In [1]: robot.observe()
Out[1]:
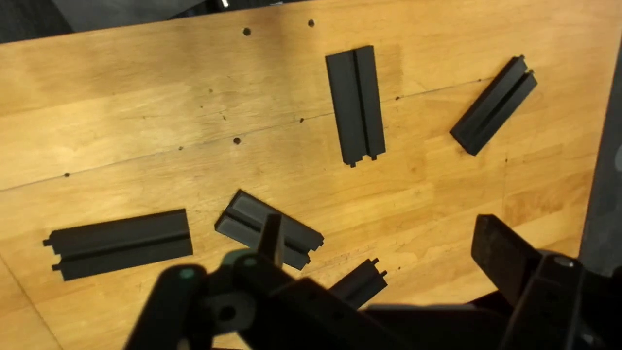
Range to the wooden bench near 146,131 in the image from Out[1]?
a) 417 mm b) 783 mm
a
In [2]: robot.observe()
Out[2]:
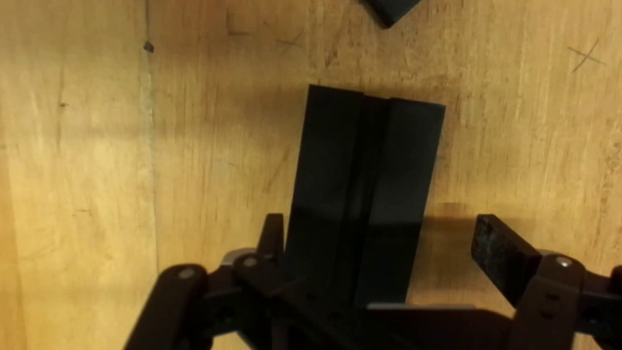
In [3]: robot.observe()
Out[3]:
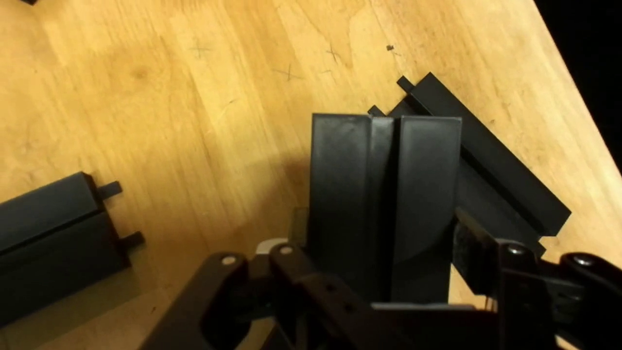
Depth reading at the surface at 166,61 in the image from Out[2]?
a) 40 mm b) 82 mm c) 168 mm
c
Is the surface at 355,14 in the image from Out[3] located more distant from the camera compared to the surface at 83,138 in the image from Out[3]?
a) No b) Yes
b
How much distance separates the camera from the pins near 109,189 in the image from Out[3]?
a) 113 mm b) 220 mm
b
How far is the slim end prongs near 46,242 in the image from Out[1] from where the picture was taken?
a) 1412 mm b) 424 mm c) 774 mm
b
